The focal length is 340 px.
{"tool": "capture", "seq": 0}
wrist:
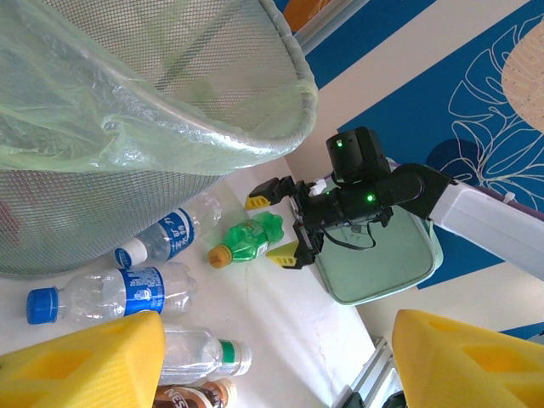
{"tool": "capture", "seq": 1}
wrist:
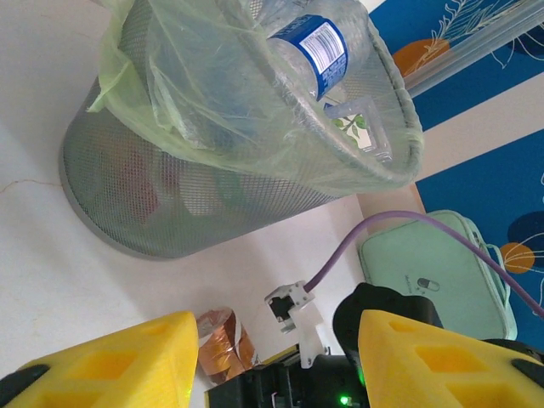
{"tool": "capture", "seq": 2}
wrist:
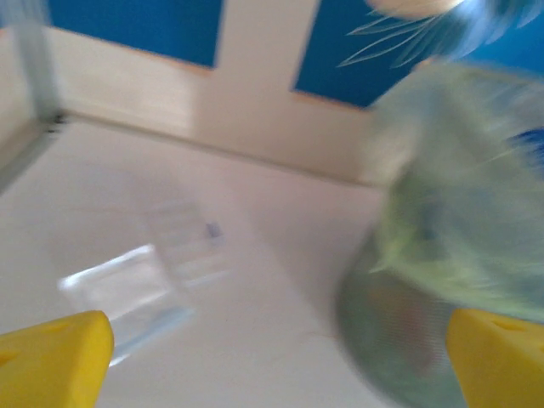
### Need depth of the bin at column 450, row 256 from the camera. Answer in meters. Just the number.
0.210

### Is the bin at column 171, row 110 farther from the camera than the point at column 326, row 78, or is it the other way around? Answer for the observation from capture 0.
point at column 326, row 78

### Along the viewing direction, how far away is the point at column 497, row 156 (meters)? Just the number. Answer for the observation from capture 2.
0.173

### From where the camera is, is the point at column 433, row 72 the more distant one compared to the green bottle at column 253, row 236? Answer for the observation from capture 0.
yes

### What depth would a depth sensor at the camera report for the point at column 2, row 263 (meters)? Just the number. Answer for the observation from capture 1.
0.281

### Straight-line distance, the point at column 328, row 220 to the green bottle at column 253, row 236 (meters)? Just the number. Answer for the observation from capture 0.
0.114

